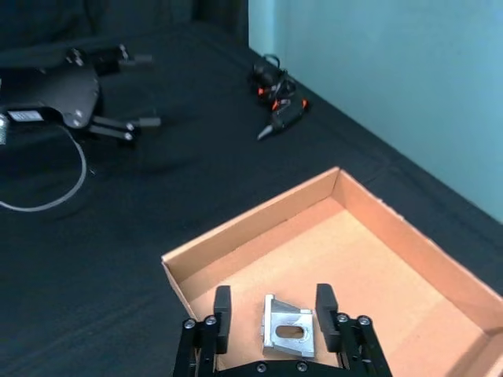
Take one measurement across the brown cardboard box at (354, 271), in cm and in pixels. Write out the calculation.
Actual size ≈ 25.4 cm
Opposite edges: (162, 262), (476, 277)
Apparent size = √((476 − 162)² + (277 − 262)²) = 314 px
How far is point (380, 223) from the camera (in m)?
0.307
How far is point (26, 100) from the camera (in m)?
0.251
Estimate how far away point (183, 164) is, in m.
0.378
